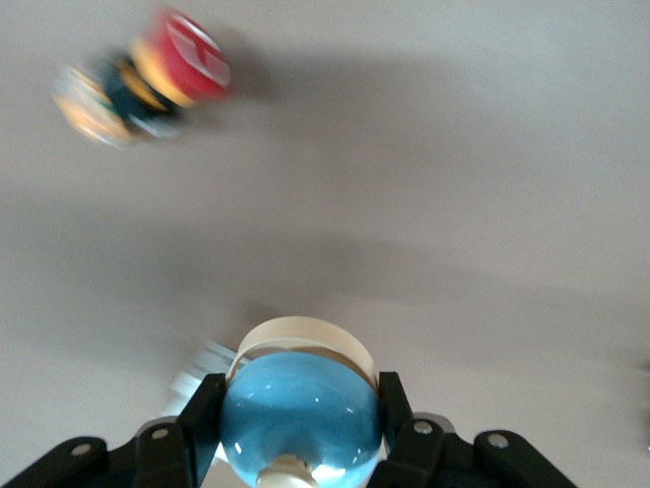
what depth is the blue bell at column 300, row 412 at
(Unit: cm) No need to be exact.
12 cm, roughly.
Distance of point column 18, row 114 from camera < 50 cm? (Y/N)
Y.
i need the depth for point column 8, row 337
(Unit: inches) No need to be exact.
13 in from the camera.
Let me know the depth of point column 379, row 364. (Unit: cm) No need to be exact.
Roughly 26 cm from the viewpoint.
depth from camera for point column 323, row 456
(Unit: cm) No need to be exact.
About 12 cm from the camera.
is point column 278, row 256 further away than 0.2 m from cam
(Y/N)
Y.
